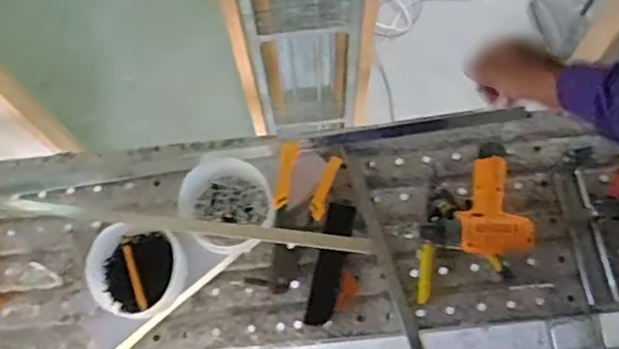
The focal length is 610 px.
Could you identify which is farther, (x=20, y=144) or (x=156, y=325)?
(x=20, y=144)

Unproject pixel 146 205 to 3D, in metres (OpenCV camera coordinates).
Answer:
(-0.294, 0.055, 1.108)

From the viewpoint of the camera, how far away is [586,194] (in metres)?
1.077

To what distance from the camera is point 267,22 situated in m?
1.789

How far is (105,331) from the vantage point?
1018 millimetres

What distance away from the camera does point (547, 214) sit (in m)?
1.074

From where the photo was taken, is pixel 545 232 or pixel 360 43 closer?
pixel 545 232

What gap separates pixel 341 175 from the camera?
1.106 meters

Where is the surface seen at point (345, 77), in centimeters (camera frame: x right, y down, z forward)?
(12.0, -32.0, 201.6)

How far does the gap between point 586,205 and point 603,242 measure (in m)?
0.076

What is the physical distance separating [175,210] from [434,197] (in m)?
0.460

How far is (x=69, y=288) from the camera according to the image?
103.6 cm

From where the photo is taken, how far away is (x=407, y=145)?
3.685ft

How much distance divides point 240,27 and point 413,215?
2.778 ft

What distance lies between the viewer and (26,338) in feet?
3.396

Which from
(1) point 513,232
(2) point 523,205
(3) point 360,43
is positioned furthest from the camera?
(3) point 360,43

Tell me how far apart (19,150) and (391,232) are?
1.527 m

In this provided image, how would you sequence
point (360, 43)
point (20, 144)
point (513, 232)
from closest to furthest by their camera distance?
point (513, 232) → point (360, 43) → point (20, 144)

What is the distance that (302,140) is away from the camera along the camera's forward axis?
1.083 m

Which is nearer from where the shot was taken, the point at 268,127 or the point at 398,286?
the point at 398,286

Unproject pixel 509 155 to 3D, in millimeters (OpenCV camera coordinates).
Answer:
(365, -35, 1114)

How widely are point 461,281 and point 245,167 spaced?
16.57 inches

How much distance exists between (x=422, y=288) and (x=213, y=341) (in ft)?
1.198
